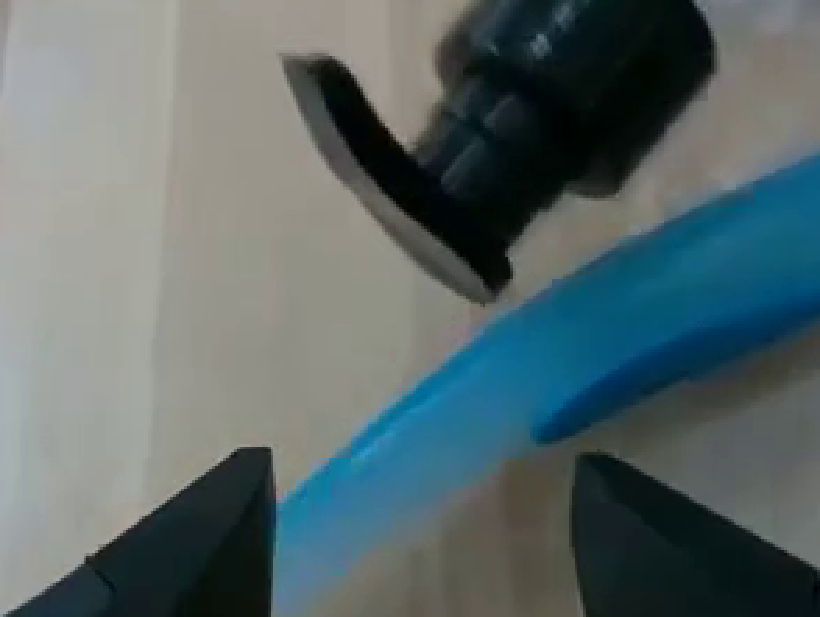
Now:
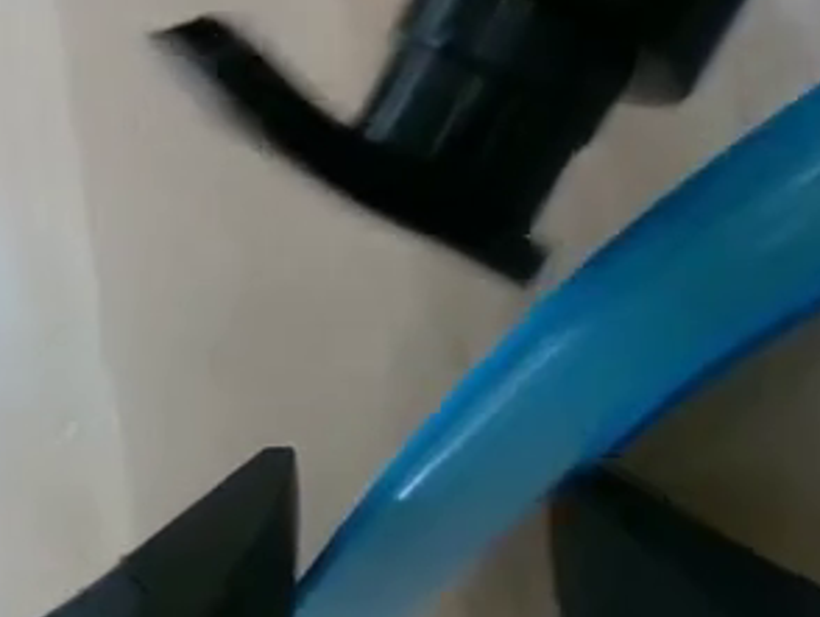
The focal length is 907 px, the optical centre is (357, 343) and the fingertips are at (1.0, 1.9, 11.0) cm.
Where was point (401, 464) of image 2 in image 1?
[369, 434]
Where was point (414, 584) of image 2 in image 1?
[363, 536]
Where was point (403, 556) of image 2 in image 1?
[359, 508]
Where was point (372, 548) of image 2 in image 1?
[332, 500]
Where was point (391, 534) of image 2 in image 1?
[349, 489]
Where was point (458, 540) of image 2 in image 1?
[402, 502]
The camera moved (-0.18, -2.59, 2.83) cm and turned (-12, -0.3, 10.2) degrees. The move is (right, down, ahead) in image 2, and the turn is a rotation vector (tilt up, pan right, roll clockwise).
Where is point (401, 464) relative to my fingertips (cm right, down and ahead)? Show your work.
In image 1: (369, 434)
Lens distortion: small
Without the rotation = (369, 434) rotated by (12, 0.3, -10.2) degrees = (373, 240)
Parallax in y = 240 − 464 = -224 px
Pixels from centre = 240 − 343 = -103 px
Depth = (focal length × move down − pixels from centre × move ahead) / parallax = (907 × (-2.59) − (-103) × 2.83) / (-224) = (-2349.13 − (-291.49)) / (-224) = -2057.64 / (-224) = 9.2 cm
Right of the camera = (x − centre x) × depth / focal length = (401 − 357) × 9.2 / 907 = 0.4 cm
Down from the camera = (y − centre y) × depth / focal length = (464 − 343) × 9.2 / 907 = 1.2 cm
Offset = (right, down, depth) − fingertips = (0.4, 1.2, 9.2) − (1.0, 1.9, 11.0) = (-0.6, -0.7, -1.8) cm
Between the fingers? maybe
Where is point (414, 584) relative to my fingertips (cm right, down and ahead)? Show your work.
In image 1: (363, 536)
Lens distortion: small
Without the rotation = (363, 536) rotated by (12, 0.3, -10.2) degrees = (384, 340)
Parallax in y = 340 − 584 = -244 px
Pixels from centre = 340 − 343 = -3 px
Depth = (focal length × move down − pixels from centre × move ahead) / parallax = (907 × (-2.59) − (-3) × 2.83) / (-244) = (-2349.13 − (-8.49)) / (-244) = -2340.64 / (-244) = 9.6 cm
Right of the camera = (x − centre x) × depth / focal length = (414 − 357) × 9.6 / 907 = 0.6 cm
Down from the camera = (y − centre y) × depth / focal length = (584 − 343) × 9.6 / 907 = 2.6 cm
Offset = (right, down, depth) − fingertips = (0.6, 2.6, 9.6) − (1.0, 1.9, 11.0) = (-0.4, 0.7, -1.4) cm
Between the fingers? yes
